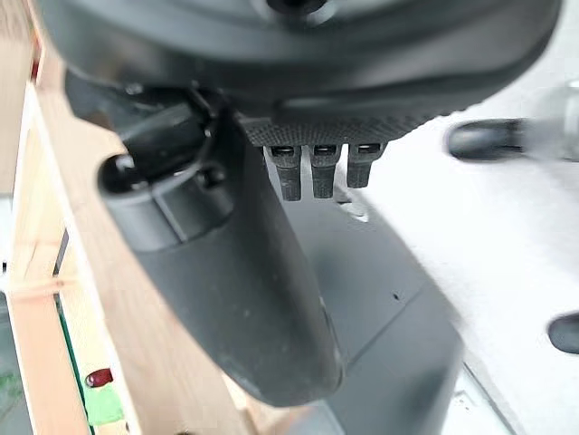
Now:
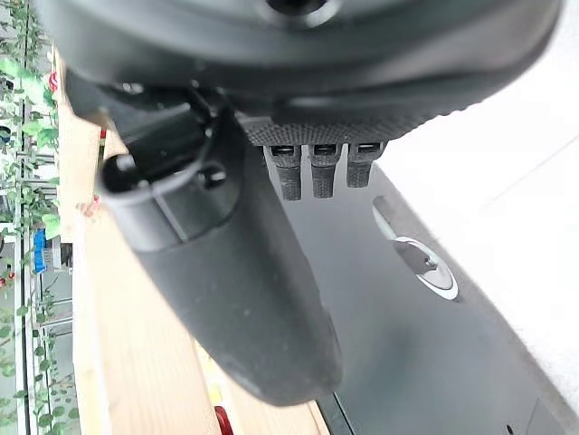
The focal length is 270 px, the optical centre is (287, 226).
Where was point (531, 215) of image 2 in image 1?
[406, 158]
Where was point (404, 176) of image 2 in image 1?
hidden
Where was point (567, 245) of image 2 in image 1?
[429, 176]
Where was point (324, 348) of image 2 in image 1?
on the gripper
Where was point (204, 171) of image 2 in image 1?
on the gripper
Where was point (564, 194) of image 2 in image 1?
[425, 140]
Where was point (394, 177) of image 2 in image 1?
hidden
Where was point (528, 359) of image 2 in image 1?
[410, 265]
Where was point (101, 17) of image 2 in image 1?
on the gripper
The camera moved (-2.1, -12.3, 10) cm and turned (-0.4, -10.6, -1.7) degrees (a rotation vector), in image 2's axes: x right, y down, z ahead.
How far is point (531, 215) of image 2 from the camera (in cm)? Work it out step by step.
Same point in image 1: (406, 158)
Lens distortion: small
With the camera's turn undone = (406, 158) rotated by (0.4, 10.6, 1.7) degrees = (474, 153)
Parallax in y = 153 − 215 = -62 px
Pixels from centre = 153 − 226 = -73 px
Depth = (focal length × move down − pixels from centre × move ahead) / parallax = (270 × (-12.3) − (-73) × 10) / (-62) = (-3321 − (-730)) / (-62) = -2591 / (-62) = 41.8 cm
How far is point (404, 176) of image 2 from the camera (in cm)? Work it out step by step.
Same point in image 1: hidden, so can't triangulate
Depth by eye ≈ 56.2 cm
